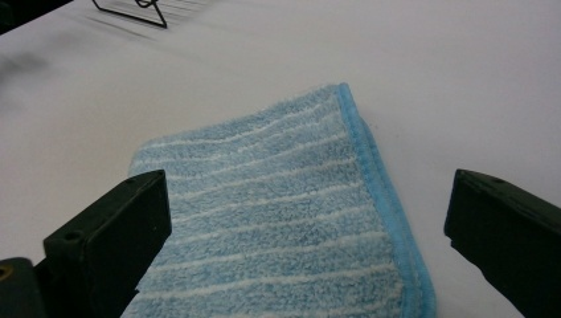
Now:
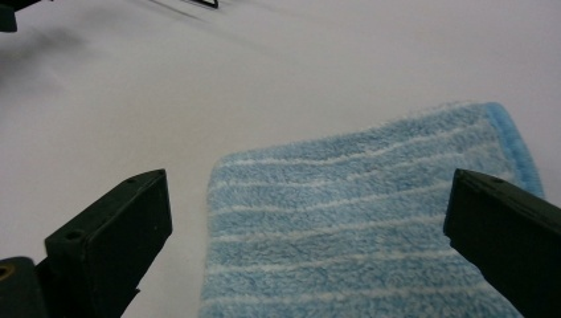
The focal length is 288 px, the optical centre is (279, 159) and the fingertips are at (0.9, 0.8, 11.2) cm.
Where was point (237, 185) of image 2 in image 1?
[151, 163]
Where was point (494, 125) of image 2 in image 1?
[338, 99]
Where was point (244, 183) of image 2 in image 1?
[156, 161]
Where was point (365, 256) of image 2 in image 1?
[239, 204]
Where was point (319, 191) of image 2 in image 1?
[215, 162]
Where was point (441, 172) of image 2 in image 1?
[300, 138]
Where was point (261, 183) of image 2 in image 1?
[169, 160]
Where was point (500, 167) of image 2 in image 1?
[339, 129]
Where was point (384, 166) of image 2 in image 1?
[263, 138]
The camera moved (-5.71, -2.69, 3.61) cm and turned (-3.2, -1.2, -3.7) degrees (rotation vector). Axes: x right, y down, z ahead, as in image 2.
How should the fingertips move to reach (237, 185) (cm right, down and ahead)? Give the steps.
In image 1: (151, 163)
Lens distortion: small
With the camera's turn undone = (151, 163) rotated by (3.2, 1.2, 3.7) degrees = (158, 139)
Disparity in x = 158 - 237 = -79 px
Pixels from centre = 158 - 279 = -121 px
Depth = (focal length × move right - pixels from centre × move ahead) / disparity = (288 × (-5.71) - (-121) × 3.61) / (-79) = (-1644.48 - (-436.81)) / (-79) = -1207.67 / (-79) = 15.3 cm
Right of the camera = (x - centre x) × depth / focal length = (237 - 279) × 15.3 / 288 = -2.2 cm
Down from the camera = (y - centre y) × depth / focal length = (185 - 159) × 15.3 / 288 = 1.4 cm
Offset = (right, down, depth) - fingertips = (-2.2, 1.4, 15.3) - (0.9, 0.8, 11.2) = (-3.1, 0.6, 4.1) cm
If I closed now, would that point be between the fingertips? no
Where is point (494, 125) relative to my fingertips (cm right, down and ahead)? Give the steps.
In image 1: (338, 99)
Lens distortion: small
With the camera's turn undone = (338, 99) rotated by (3.2, 1.2, 3.7) degrees = (349, 86)
Disparity in x = 349 - 494 = -145 px
Pixels from centre = 349 - 279 = 70 px
Depth = (focal length × move right - pixels from centre × move ahead) / disparity = (288 × (-5.71) - 70 × 3.61) / (-145) = (-1644.48 - 252.7) / (-145) = -1897.18 / (-145) = 13.1 cm
Right of the camera = (x - centre x) × depth / focal length = (494 - 279) × 13.1 / 288 = 9.8 cm
Down from the camera = (y - centre y) × depth / focal length = (125 - 159) × 13.1 / 288 = -1.5 cm
Offset = (right, down, depth) - fingertips = (9.8, -1.5, 13.1) - (0.9, 0.8, 11.2) = (8.9, -2.3, 1.9) cm
If I closed now, would that point be between the fingertips? no
